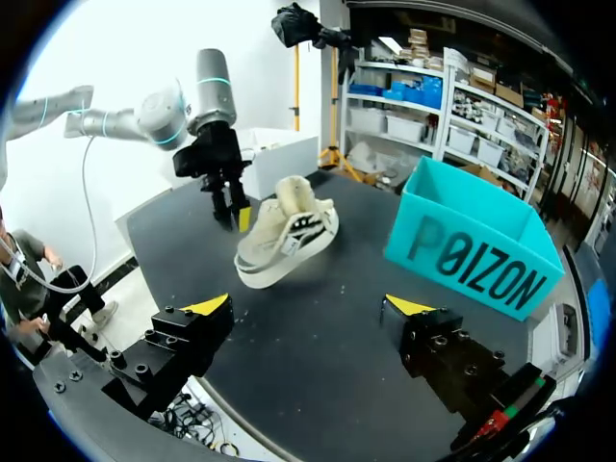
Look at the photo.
Q1. Does the cream low-top shoe measure less than 8cm from side to side?
1) Yes 2) No
A1. 2)

Q2. Give me a length estimate for the cream low-top shoe.
1) 89.8cm 2) 20.6cm 3) 43.0cm
A2. 2)

Q3. Find the distance between the teal shoebox and the camera.
1) 17.5cm 2) 58.6cm 3) 26.2cm 4) 39.2cm
A3. 3)

